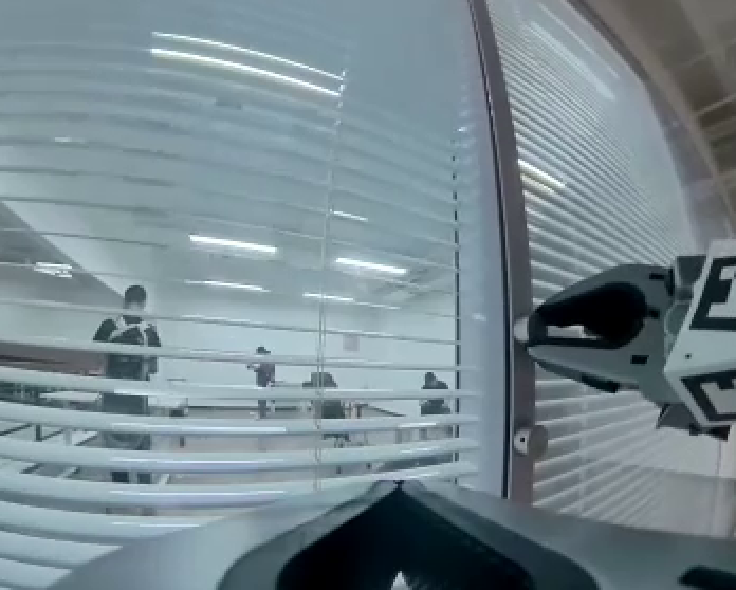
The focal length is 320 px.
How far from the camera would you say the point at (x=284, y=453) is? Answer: 19.4 cm.
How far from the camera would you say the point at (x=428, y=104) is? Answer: 30.1 cm.
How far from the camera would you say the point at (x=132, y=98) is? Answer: 19.1 cm.
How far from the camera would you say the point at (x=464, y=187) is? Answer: 29.8 cm.
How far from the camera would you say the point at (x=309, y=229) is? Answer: 23.1 cm.
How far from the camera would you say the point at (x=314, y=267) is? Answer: 22.7 cm.
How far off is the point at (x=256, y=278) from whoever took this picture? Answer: 21.2 cm.
